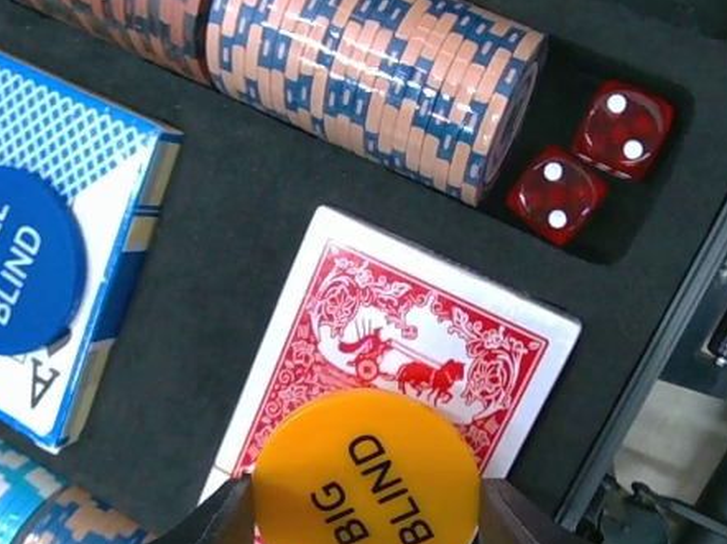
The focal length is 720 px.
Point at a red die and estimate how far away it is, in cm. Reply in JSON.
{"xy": [627, 122], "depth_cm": 15.7}
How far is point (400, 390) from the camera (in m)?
0.165
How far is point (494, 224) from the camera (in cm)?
16.1
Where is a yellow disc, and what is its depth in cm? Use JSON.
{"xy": [365, 475], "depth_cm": 14.7}
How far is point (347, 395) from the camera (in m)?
0.146
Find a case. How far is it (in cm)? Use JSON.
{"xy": [694, 2], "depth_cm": 16.2}
